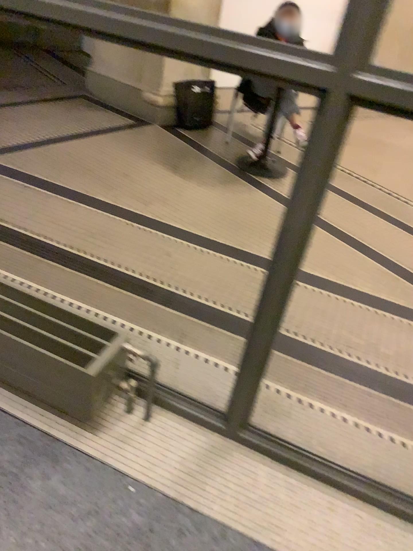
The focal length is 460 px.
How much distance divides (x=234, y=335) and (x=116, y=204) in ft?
4.11

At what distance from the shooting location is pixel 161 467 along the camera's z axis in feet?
4.56

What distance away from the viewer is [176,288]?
7.20 ft

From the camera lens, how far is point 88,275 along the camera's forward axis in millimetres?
2152

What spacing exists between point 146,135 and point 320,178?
3.09 metres

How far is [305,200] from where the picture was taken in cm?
106

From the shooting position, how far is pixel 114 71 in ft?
13.8

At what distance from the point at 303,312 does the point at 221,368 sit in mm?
441

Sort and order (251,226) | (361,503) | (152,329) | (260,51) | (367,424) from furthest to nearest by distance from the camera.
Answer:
(251,226)
(152,329)
(367,424)
(361,503)
(260,51)

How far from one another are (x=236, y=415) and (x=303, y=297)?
710 millimetres

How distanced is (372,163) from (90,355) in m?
0.91

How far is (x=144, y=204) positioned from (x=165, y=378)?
54.9 inches

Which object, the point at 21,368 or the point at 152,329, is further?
the point at 152,329

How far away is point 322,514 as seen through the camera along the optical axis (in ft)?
4.45

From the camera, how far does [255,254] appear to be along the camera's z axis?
2539mm

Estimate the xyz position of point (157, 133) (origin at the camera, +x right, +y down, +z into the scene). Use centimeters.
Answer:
(-42, -118, 395)

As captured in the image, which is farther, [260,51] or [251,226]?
[251,226]

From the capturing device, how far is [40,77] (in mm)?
4922

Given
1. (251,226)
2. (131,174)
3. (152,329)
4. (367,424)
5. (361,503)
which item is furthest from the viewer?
(131,174)

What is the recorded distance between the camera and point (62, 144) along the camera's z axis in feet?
11.4

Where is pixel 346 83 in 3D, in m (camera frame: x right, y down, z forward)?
(0.28, -0.37, 0.90)

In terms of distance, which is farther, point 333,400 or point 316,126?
point 333,400

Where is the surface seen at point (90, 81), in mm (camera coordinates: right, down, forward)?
(-1167, -1898, 4609)
